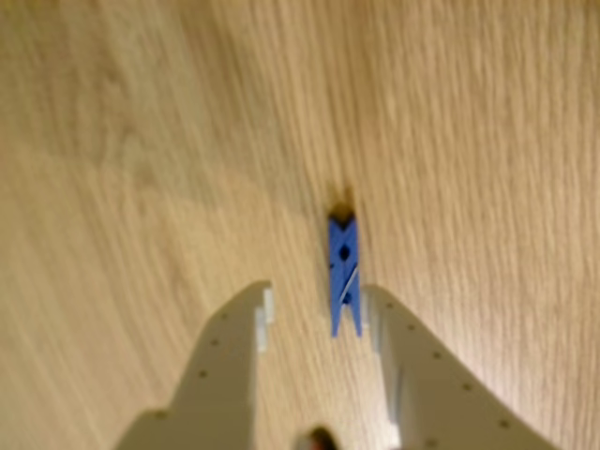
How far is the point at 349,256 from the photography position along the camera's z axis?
0.150 metres

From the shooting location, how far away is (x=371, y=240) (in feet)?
0.504

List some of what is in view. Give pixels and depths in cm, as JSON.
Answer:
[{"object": "peg", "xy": [342, 271], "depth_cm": 15.2}]
